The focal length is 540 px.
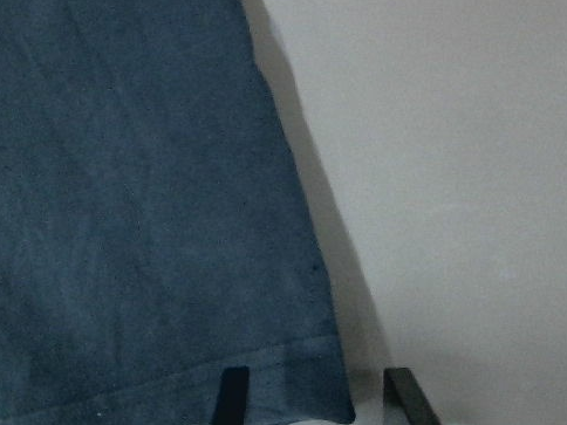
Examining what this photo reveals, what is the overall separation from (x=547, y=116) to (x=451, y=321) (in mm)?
69

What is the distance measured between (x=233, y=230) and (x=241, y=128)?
0.119 feet

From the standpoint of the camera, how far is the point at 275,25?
195 millimetres

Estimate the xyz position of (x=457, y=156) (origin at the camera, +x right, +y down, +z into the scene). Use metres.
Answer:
(0.055, -0.018, 0.172)

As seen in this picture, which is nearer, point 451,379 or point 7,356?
point 451,379

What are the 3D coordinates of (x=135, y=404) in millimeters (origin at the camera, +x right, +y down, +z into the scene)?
(-52, 68, 192)

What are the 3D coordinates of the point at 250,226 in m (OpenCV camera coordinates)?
(-0.012, 0.005, 0.187)

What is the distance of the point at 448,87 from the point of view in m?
0.17

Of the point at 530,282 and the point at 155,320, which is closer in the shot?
the point at 530,282

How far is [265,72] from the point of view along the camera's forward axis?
0.20 m

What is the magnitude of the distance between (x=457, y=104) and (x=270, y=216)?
7.1 centimetres

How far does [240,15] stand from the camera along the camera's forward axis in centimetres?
19.5

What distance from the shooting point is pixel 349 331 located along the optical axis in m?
0.18

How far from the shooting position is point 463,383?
0.550 ft

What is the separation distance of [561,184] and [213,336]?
0.397 feet

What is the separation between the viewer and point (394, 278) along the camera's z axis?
0.573 feet

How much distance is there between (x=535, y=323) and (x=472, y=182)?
4.6 cm

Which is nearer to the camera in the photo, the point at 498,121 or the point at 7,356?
the point at 498,121

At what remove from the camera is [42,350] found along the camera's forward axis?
0.664 ft

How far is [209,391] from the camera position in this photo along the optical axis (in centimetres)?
18.7

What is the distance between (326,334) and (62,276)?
0.10m
